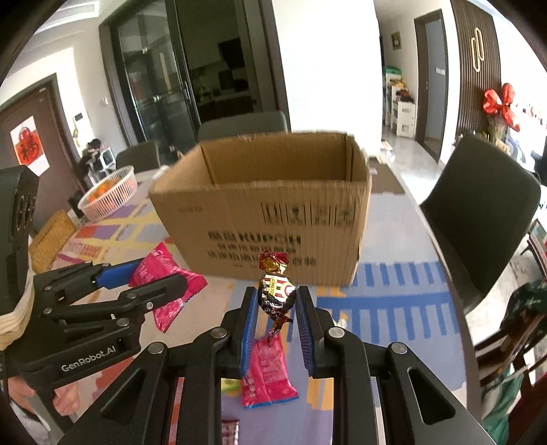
additional distance the box seen at x=274, y=219 beyond the foil-wrapped candy seen at x=275, y=289	0.08 m
range offset point x=105, y=172 behind point x=250, y=88	0.24 m
depth of point x=436, y=120	2.08 m
depth of point x=320, y=115	1.15 m
estimated 3D distance, the foil-wrapped candy seen at x=275, y=289 to the box seen at x=274, y=219	0.09 m
farther of point x=354, y=84 and point x=208, y=144	Point x=354, y=84
point x=445, y=329 distance from viewpoint	0.18 m
